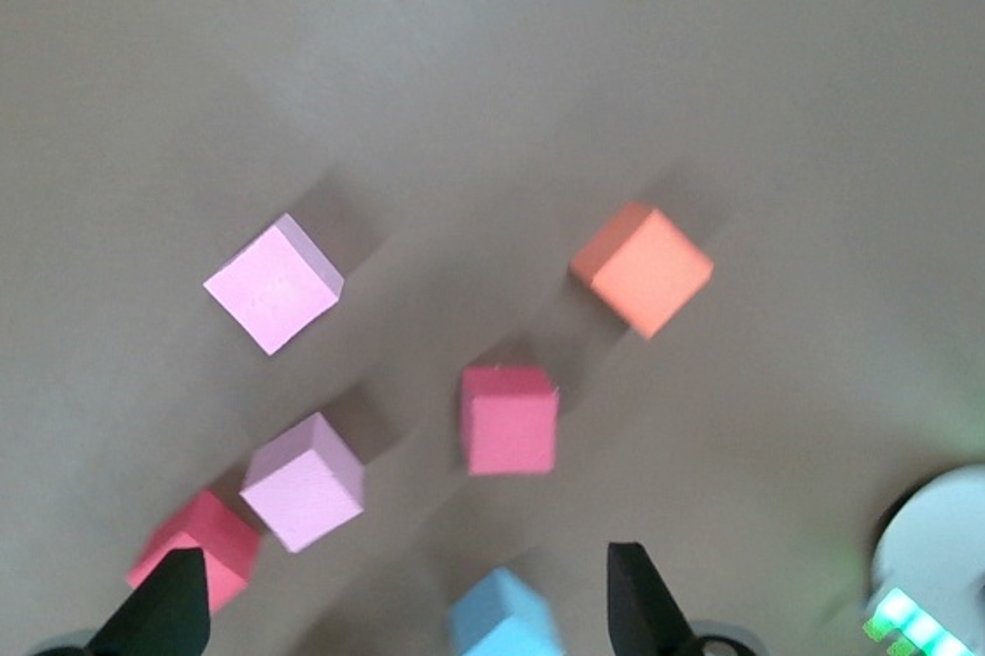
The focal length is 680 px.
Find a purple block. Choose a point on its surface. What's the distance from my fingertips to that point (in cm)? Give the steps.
Where the fingertips would meet: pixel (408, 558), depth ≈ 16.4 cm
Purple block: pixel (279, 283), depth ≈ 42.7 cm
Forward = object depth − fingertip depth = 42.7 − 16.4 = 26.3 cm
Right of the fingertips ≈ -9.8 cm
Down from the fingertips ≈ -7.7 cm
Distance = √(forward² + right² + down²) = √(26.3² + (-9.8)² + (-7.7)²) = 29.1 cm
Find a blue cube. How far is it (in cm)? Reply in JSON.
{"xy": [505, 632], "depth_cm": 51.6}
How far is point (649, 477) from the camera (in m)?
0.562
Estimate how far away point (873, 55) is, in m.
0.482
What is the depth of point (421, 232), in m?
0.487
